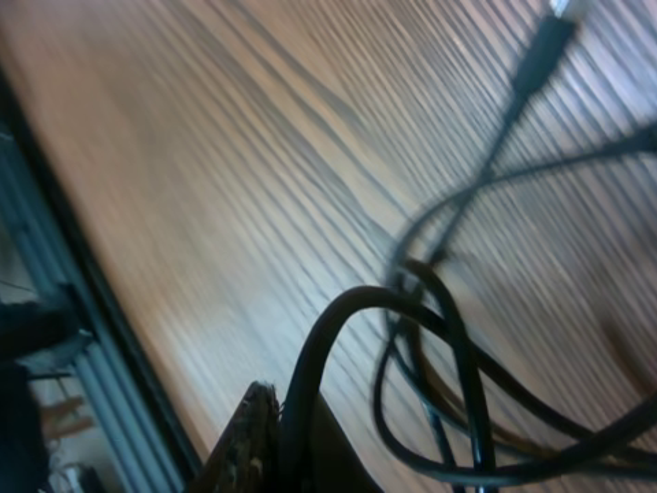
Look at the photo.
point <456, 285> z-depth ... 182 millimeters.
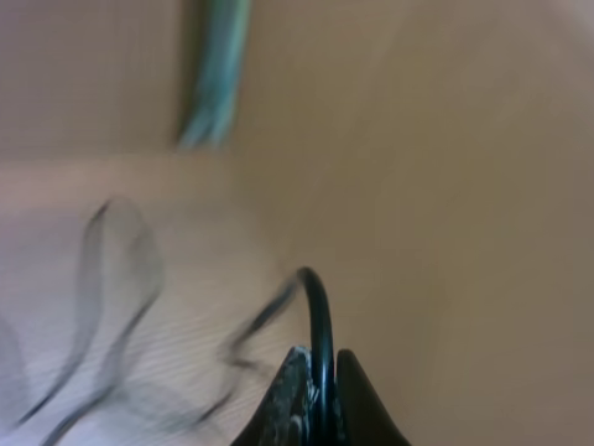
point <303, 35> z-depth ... 341 millimeters.
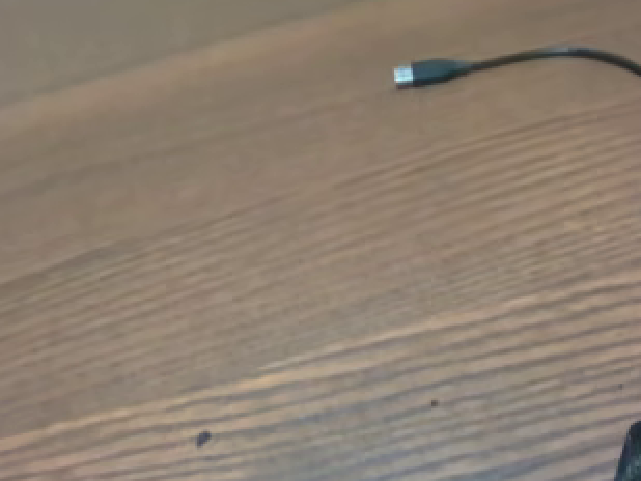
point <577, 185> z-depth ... 343 millimeters.
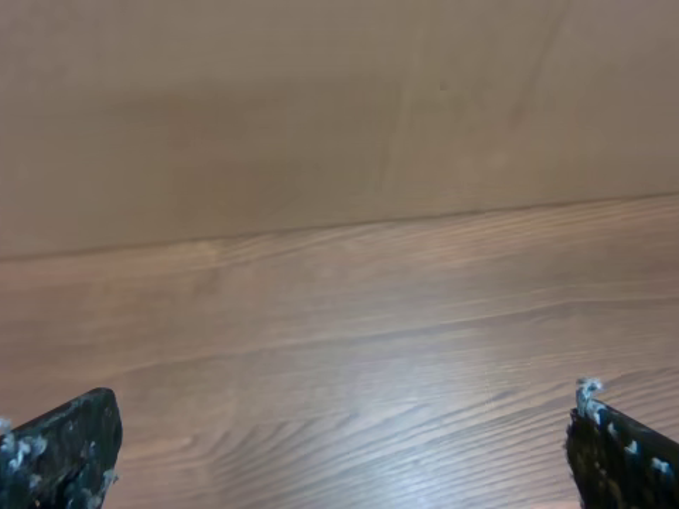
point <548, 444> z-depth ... 514 millimeters.
